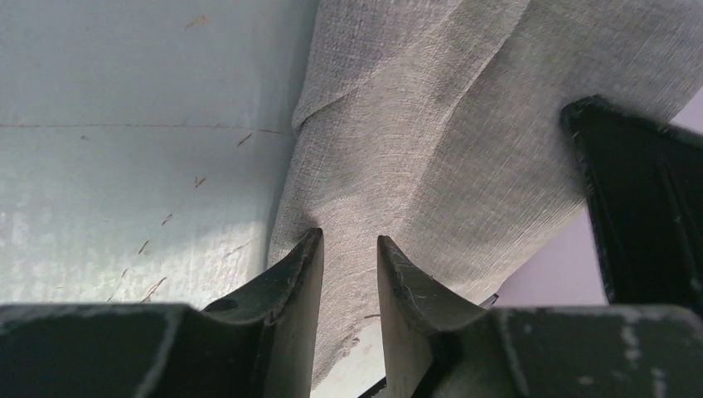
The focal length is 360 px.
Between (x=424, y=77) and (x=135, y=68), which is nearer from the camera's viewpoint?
(x=135, y=68)

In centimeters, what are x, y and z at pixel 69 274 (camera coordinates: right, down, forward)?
(-7.9, 2.1, 9.9)

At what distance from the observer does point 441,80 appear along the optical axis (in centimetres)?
14.9

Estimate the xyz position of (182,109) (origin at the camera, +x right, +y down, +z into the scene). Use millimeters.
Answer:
(-47, -25, 97)

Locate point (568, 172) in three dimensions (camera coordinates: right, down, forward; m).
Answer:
(0.092, -0.012, 0.151)

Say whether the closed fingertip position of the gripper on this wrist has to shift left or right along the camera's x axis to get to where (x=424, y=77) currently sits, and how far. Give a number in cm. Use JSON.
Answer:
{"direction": "right", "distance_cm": 3.0}

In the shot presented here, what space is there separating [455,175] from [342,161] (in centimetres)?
6.8

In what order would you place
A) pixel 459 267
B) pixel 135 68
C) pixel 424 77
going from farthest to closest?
pixel 459 267, pixel 424 77, pixel 135 68

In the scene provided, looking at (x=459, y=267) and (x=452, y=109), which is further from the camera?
(x=459, y=267)

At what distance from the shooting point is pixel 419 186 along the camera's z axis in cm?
18.9

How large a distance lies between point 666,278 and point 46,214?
18.2 cm

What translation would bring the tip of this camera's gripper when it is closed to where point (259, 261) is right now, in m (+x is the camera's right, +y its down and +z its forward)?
(-0.039, 0.009, 0.005)

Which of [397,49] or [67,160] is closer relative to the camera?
[67,160]

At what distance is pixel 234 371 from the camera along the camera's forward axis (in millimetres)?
48

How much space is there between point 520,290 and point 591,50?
2.567 feet

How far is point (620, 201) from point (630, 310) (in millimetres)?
118

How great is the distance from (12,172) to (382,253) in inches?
3.82

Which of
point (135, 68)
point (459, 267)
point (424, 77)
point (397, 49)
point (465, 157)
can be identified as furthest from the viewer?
point (459, 267)

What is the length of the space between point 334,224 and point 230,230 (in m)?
0.046

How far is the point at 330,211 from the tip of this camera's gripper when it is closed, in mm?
16

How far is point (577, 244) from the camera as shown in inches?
28.75

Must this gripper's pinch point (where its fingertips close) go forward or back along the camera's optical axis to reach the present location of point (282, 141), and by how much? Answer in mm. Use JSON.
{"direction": "back", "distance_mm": 21}

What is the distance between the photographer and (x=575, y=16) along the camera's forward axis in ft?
0.434

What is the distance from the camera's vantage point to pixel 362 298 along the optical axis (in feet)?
0.741

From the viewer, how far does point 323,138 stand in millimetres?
126

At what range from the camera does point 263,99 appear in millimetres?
113

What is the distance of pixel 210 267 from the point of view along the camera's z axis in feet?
0.446
